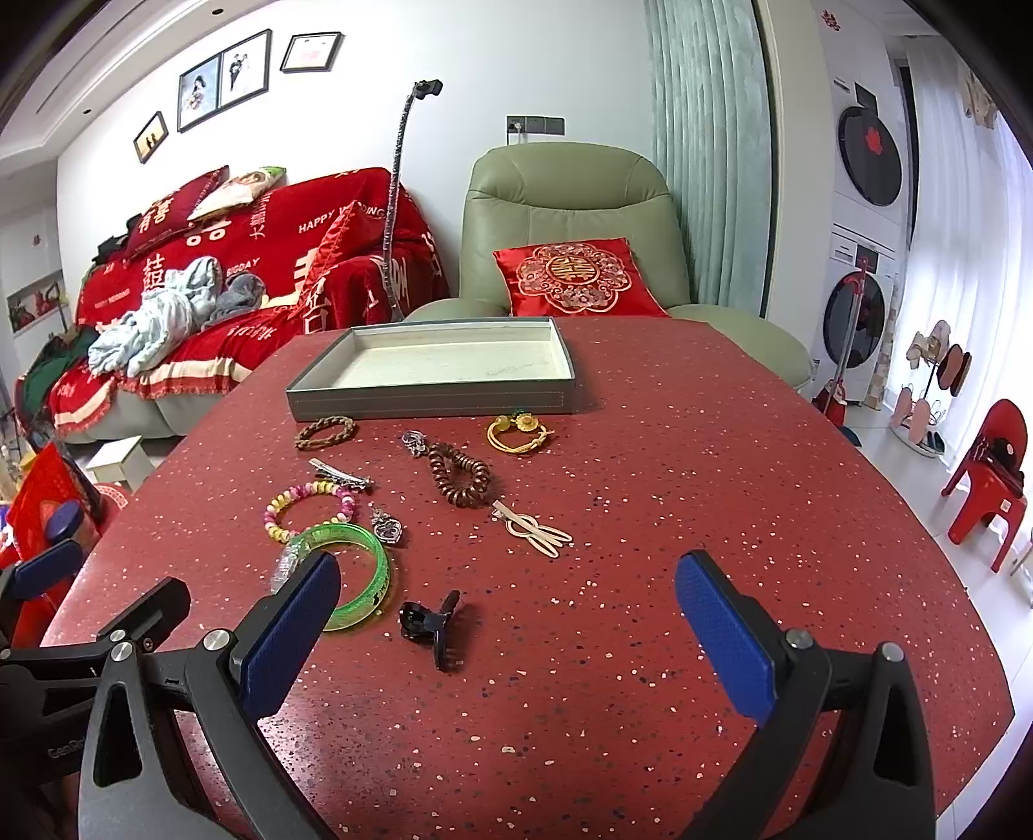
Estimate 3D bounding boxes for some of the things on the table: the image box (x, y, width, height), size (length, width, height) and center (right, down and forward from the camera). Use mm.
1. black hair claw clip: [398, 590, 62, 82]; [37, 24, 22]; [-43, 102, 176] mm

